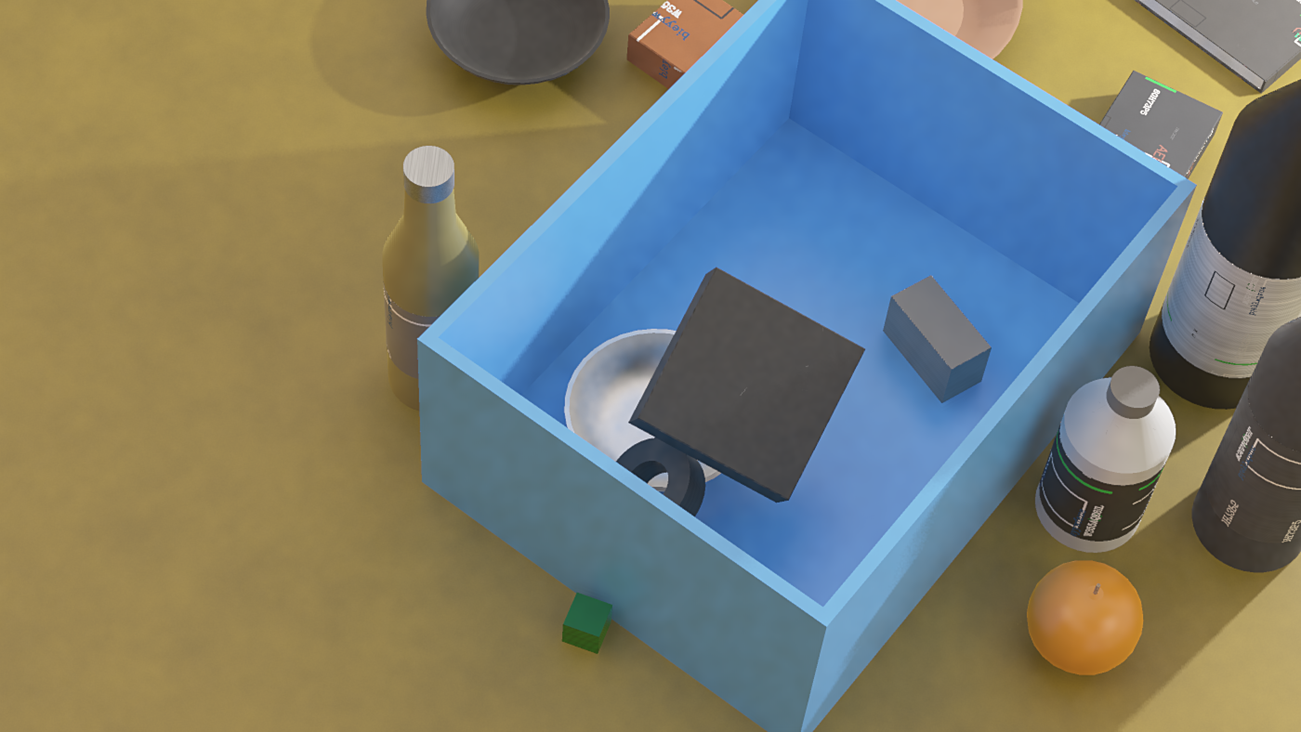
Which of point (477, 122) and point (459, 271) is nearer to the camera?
point (459, 271)

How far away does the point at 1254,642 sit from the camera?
66.95 inches

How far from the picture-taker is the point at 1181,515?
1748 mm

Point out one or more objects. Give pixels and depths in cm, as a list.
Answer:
- block (586, 622): 165.5 cm

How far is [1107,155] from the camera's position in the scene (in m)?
1.702

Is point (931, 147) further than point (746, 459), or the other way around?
point (931, 147)

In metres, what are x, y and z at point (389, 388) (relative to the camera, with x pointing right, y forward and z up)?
(-0.172, 1.765, -0.015)

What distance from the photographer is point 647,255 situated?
1816mm

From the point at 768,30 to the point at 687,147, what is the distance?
0.094 m

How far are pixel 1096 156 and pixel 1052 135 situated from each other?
0.033m

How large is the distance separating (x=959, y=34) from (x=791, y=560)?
0.457m

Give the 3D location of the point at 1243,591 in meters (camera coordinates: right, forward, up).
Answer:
(0.381, 1.720, -0.145)

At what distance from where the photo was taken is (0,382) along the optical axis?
1751 millimetres

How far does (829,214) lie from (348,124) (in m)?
0.343

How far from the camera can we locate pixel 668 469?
166.4cm

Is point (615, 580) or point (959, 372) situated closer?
point (615, 580)

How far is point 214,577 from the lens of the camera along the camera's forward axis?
1.684 meters

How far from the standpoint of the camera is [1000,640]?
1.691 metres
